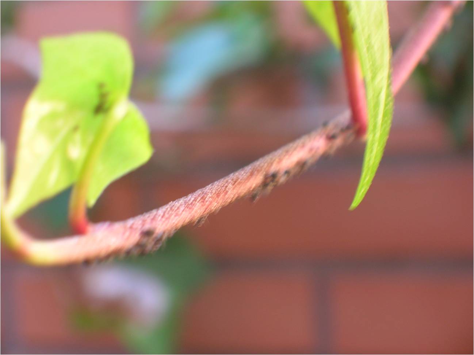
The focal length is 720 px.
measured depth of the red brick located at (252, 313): 48 centimeters
